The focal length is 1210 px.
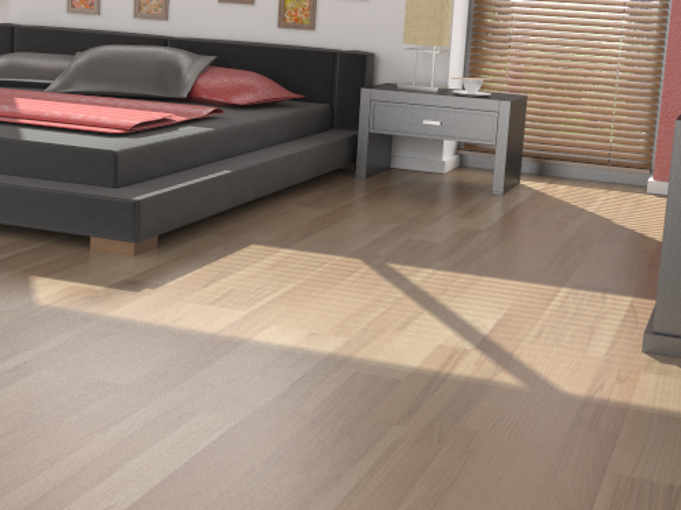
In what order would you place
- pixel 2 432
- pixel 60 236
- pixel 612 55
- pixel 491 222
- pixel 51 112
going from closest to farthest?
pixel 2 432 < pixel 60 236 < pixel 51 112 < pixel 491 222 < pixel 612 55

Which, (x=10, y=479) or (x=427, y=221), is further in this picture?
(x=427, y=221)

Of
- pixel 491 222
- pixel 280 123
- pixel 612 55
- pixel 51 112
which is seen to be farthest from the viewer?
pixel 612 55

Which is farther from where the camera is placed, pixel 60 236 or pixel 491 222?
pixel 491 222

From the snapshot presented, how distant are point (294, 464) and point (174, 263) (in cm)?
159

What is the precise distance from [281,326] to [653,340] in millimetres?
962

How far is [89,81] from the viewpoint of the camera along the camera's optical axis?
18.3 feet

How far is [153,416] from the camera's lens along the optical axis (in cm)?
249

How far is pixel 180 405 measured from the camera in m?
2.57

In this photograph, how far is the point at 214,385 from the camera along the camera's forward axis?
2.70 meters

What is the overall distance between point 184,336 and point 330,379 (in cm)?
46

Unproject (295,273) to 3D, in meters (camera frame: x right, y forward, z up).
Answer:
(-0.14, 3.76, -0.06)

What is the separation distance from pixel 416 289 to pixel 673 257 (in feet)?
2.72

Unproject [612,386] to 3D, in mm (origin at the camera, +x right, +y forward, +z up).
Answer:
(637, 2877, -308)

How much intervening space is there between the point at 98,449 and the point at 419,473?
1.99 feet

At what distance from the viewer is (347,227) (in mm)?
4522

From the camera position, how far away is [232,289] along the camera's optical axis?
3524 millimetres

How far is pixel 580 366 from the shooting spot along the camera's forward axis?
9.90 feet

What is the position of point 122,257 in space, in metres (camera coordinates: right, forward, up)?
(-0.69, 3.83, -0.01)

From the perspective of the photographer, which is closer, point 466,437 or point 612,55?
point 466,437

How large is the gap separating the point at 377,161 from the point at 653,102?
1363 mm

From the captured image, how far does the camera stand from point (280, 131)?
5.28 m

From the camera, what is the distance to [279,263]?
388 cm
